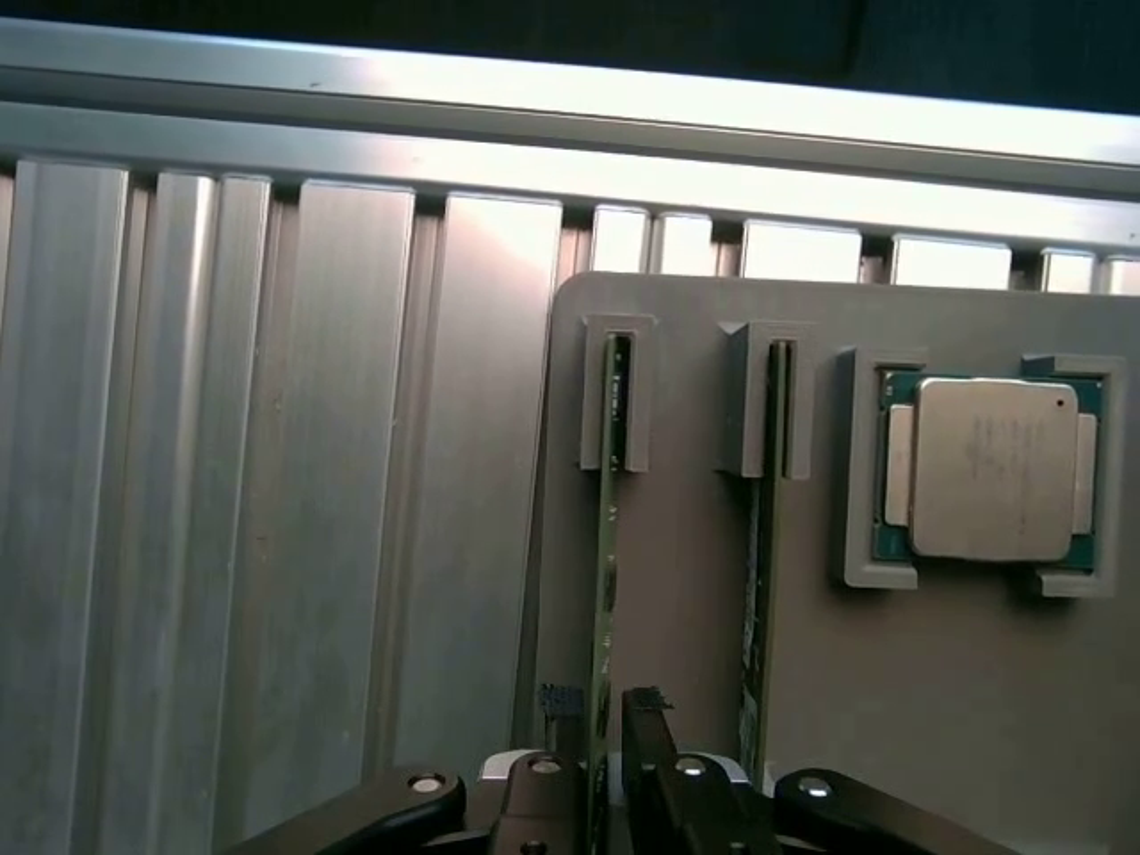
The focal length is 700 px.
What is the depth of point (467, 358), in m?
0.19
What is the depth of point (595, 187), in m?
0.19
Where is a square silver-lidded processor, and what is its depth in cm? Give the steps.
Location: (994, 440)
Edge pixels: (989, 562), (998, 380)
Size in the image = √((998 - 989)² + (562 - 380)²) = 182 px
Physical size ≈ 4.3 cm
Depth = focal length × physical size / size in the image = 700 × 4.3 / 182 = 16.5 cm
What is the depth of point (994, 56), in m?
1.08
